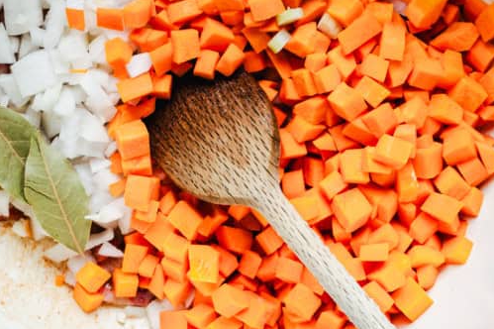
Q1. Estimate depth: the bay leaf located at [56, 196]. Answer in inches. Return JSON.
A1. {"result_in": 17}

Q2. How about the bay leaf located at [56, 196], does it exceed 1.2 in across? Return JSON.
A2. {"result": false}

